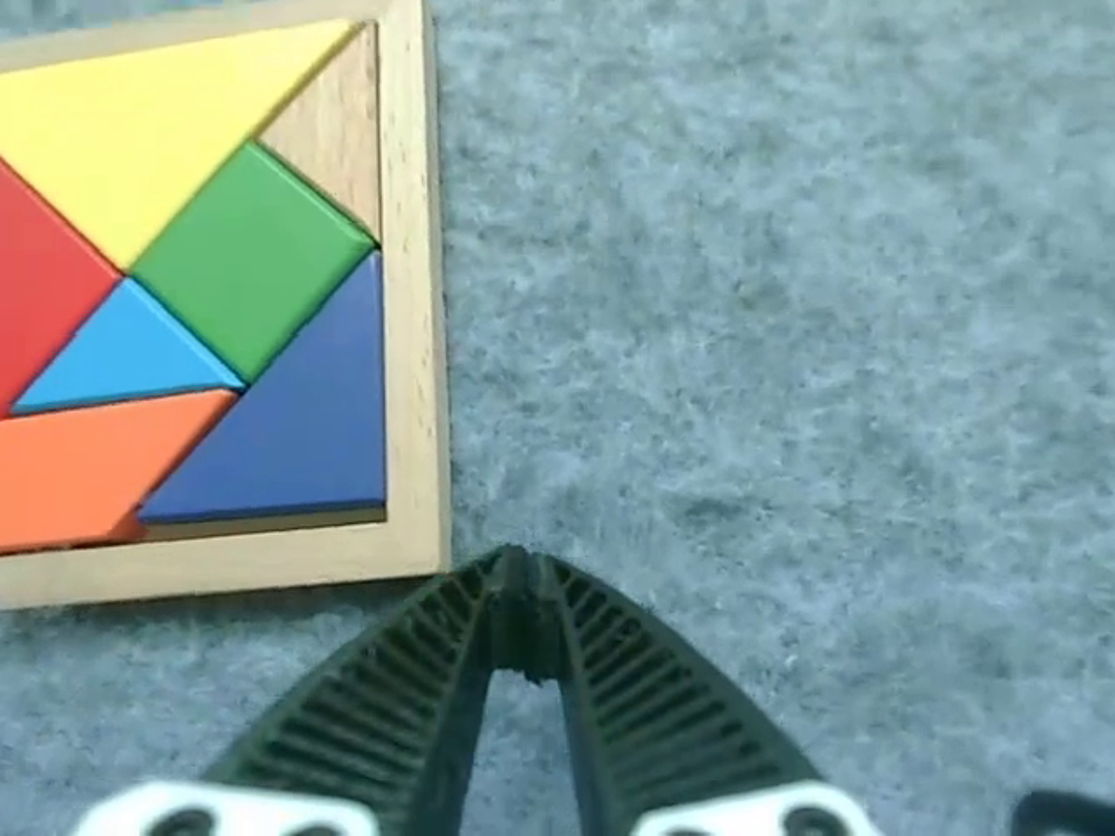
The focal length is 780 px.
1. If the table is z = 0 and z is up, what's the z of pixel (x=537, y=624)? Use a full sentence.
Pixel (x=537, y=624) is 2.3 cm above the table.
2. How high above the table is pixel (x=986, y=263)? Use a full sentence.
Measured up from the table, pixel (x=986, y=263) is at 0.0 cm.
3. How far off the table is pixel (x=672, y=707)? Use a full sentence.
Measured up from the table, pixel (x=672, y=707) is at 4.4 cm.
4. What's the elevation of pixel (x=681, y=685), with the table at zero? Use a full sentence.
Relative to the table, the height of pixel (x=681, y=685) is 4.1 cm.
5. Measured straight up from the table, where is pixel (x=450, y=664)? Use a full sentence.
Measured up from the table, pixel (x=450, y=664) is at 4.1 cm.
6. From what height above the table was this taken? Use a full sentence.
The camera is 14.1 cm above the table.
